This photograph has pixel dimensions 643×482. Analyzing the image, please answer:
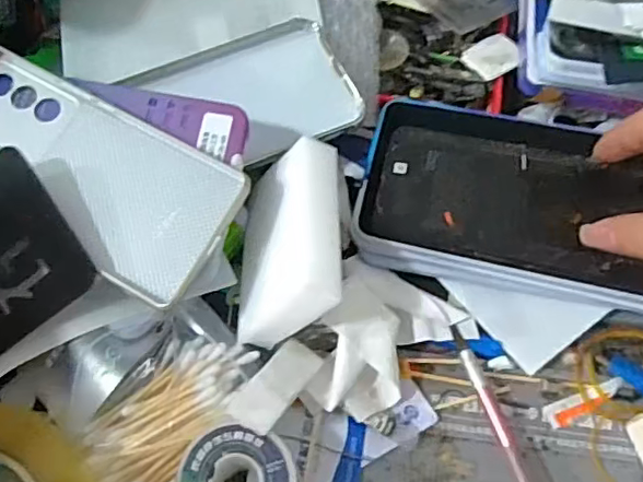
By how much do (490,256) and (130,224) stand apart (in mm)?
190

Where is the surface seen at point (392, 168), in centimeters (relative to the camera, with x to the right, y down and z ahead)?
(3.8, -4.3, 36.5)

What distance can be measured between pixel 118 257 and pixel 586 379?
0.818ft

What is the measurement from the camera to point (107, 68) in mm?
342

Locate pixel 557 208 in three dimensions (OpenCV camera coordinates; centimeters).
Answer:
(12.4, -1.9, 35.8)

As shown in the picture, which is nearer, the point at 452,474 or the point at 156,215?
the point at 156,215

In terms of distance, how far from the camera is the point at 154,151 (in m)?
0.30

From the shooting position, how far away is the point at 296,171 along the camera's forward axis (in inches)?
12.25

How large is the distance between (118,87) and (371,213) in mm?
156

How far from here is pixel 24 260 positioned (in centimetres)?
27.1

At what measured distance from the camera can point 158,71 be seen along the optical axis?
341mm

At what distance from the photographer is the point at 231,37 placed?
1.217 ft

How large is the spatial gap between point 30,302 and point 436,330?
211 mm

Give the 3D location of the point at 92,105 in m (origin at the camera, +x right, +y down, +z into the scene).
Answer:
(-0.122, -0.072, 0.303)

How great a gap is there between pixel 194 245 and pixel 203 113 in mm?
75

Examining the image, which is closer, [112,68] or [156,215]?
[156,215]

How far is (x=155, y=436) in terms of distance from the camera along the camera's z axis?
11.43 inches

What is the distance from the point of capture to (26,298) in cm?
27.2

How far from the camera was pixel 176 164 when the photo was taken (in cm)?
29.6

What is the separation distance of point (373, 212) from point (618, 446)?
166 mm
